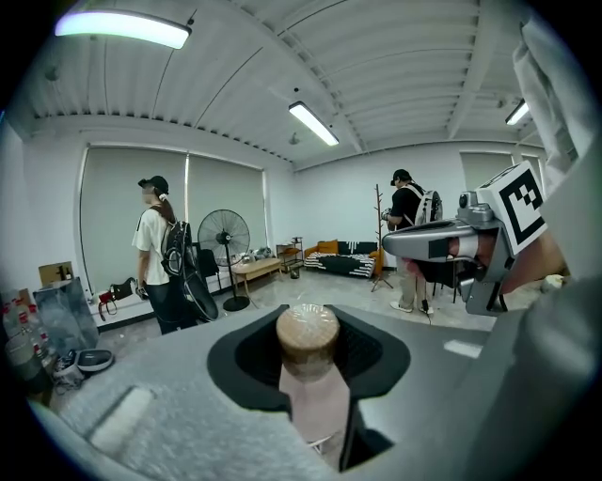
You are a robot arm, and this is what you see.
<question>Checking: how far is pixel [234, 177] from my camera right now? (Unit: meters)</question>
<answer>Roughly 2.6 m.</answer>
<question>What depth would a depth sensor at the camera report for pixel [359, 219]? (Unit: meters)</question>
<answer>Roughly 3.1 m.</answer>
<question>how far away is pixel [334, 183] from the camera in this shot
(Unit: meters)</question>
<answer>Roughly 3.3 m.</answer>
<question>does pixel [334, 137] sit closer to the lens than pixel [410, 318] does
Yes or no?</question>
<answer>No.</answer>
